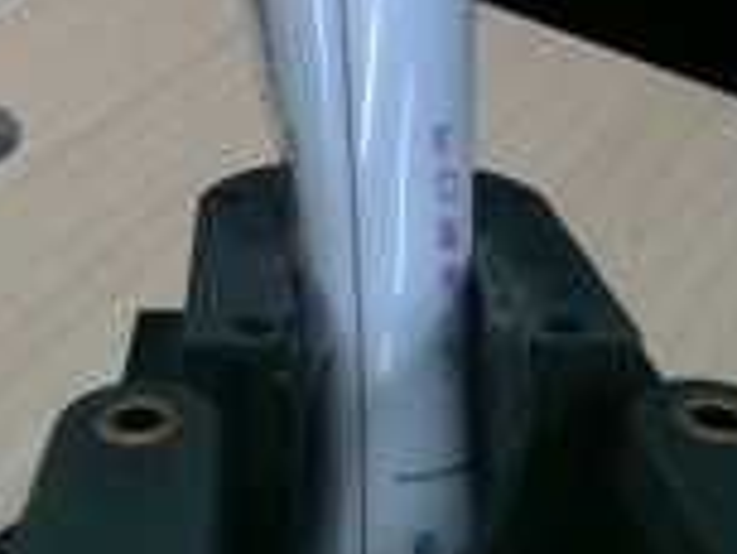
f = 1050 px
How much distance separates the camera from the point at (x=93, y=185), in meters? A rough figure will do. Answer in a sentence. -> The point at (x=93, y=185) lies at roughly 0.43 meters from the camera.
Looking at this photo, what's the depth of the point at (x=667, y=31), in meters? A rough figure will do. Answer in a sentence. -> The z-distance from the camera to the point at (x=667, y=31) is 0.86 meters.
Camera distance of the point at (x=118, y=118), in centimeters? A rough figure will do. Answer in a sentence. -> The camera sees the point at (x=118, y=118) at a depth of 46 centimeters.
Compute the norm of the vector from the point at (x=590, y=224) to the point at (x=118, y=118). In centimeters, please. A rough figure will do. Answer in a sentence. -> The Euclidean distance from the point at (x=590, y=224) to the point at (x=118, y=118) measures 21 centimeters.
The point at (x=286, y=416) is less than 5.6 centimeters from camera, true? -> No.
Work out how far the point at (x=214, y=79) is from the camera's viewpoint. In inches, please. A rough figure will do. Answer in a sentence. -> The distance between the lens and the point at (x=214, y=79) is 19 inches.
